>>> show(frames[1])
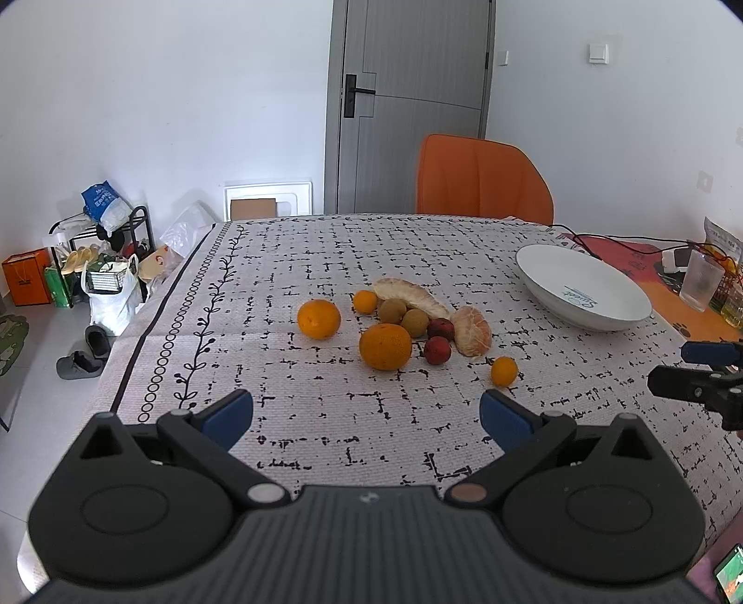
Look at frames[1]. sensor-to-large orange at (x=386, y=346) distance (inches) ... 10.6
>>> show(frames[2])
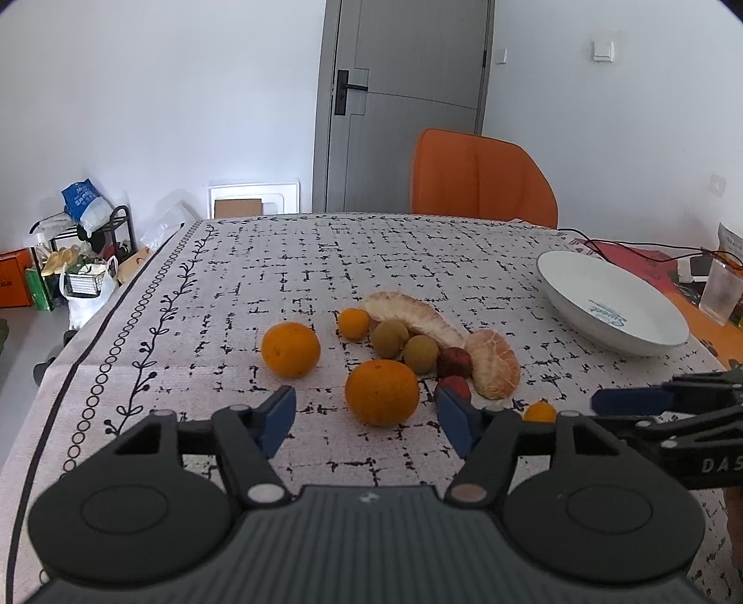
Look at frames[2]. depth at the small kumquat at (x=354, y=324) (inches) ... 10.2
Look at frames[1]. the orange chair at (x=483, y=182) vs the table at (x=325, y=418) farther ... orange chair
